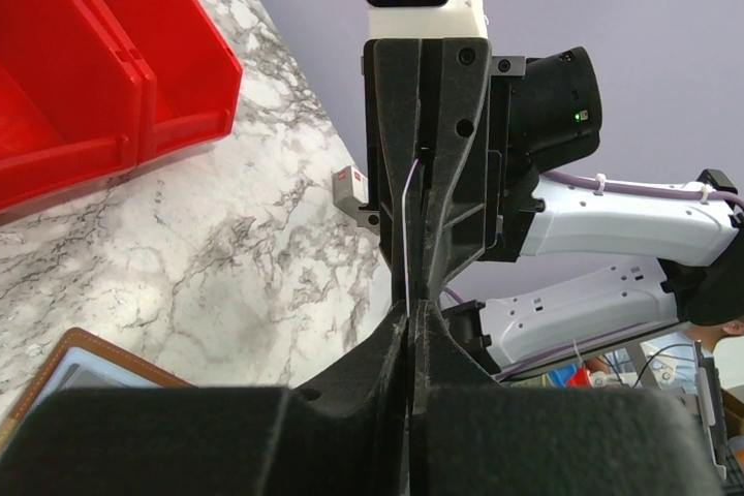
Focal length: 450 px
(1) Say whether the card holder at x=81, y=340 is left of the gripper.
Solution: yep
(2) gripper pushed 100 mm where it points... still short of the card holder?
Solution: nope
